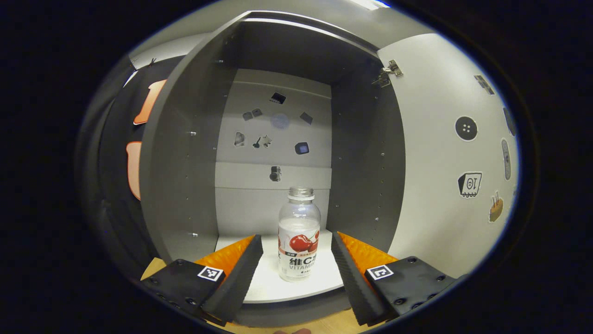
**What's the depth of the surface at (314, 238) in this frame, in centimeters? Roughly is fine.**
It's roughly 21 centimeters from the lens.

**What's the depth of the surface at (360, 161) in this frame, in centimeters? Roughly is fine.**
It's roughly 37 centimeters from the lens.

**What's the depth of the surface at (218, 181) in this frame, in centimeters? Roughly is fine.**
It's roughly 37 centimeters from the lens.

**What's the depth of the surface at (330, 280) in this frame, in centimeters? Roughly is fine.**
It's roughly 20 centimeters from the lens.

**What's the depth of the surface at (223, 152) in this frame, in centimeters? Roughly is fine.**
It's roughly 38 centimeters from the lens.

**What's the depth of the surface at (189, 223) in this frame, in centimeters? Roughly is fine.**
It's roughly 16 centimeters from the lens.

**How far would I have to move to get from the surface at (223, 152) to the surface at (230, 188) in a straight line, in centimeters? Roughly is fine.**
Approximately 11 centimeters.

